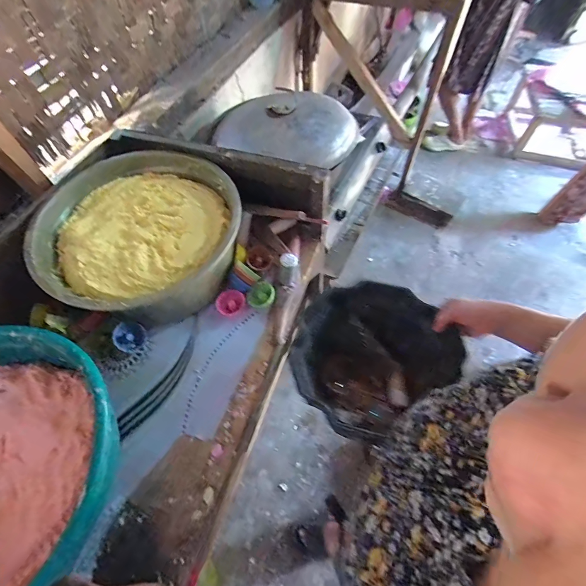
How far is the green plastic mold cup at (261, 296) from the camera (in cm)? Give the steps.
Endpoints: (246, 294), (275, 294)
Physical size ≈ 6.4 cm
Size in the image = 275 - 246 = 29 px
Focal length ≈ 320 px
Distance from the camera = focal length · physical size / size in the image = 320 · 6.4 / 29 = 70.6 cm
